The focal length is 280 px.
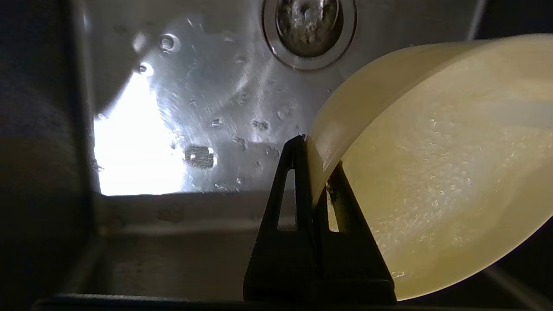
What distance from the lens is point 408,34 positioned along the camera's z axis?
0.359 metres

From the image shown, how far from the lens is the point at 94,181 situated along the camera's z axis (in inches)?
12.35

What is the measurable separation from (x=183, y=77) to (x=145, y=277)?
21.7 cm

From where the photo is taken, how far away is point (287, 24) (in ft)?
1.054

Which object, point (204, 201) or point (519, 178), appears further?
point (204, 201)

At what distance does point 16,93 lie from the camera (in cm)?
18.2

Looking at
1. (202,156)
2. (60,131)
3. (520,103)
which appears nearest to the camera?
(520,103)

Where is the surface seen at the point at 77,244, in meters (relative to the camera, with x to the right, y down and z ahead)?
(-0.203, 0.088, 0.281)

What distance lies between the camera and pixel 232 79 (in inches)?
12.74

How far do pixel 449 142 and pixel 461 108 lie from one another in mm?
20

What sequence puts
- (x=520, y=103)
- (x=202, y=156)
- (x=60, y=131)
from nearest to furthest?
(x=520, y=103) < (x=60, y=131) < (x=202, y=156)

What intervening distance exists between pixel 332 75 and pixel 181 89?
0.598ft

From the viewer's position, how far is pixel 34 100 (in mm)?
204

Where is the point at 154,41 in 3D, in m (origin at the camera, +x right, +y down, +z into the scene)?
(-0.129, -0.122, 0.291)

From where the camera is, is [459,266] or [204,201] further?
[204,201]

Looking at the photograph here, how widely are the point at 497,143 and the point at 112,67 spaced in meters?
0.331

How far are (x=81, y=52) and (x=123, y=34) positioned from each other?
1.72 inches

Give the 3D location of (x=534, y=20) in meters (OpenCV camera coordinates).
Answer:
(0.287, -0.154, 0.315)

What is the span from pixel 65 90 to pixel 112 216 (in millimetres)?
152

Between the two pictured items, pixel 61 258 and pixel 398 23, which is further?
pixel 398 23

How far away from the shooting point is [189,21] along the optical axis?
295 mm

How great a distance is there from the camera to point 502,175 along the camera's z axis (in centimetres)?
14.8

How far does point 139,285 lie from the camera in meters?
0.279
